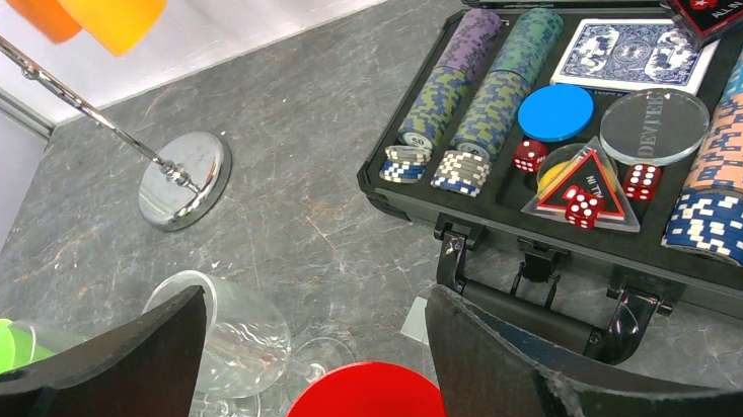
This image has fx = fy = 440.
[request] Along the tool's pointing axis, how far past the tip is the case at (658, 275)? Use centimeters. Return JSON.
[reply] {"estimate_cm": 6.5}
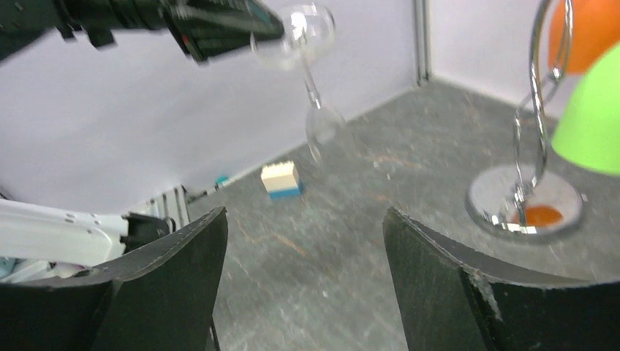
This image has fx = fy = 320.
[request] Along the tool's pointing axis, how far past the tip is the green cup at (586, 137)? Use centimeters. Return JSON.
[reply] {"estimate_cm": 10.9}
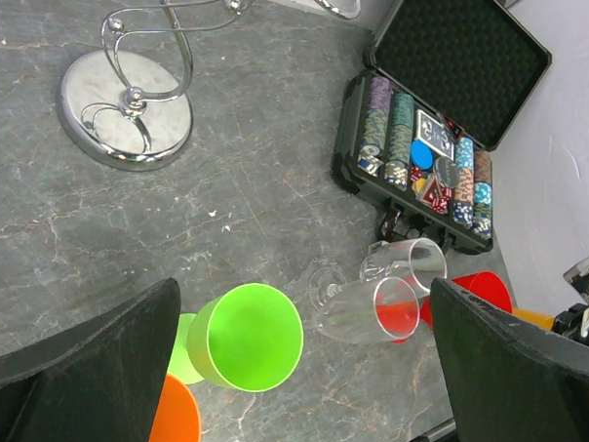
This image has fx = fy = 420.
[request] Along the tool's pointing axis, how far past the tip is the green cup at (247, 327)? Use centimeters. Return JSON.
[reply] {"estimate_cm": 8.5}
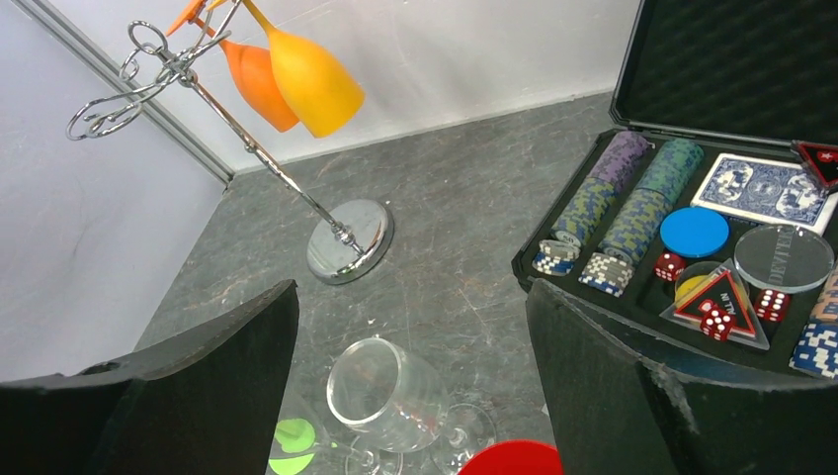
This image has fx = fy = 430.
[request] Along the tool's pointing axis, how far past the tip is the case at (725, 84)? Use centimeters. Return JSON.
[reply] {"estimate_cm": 28.8}
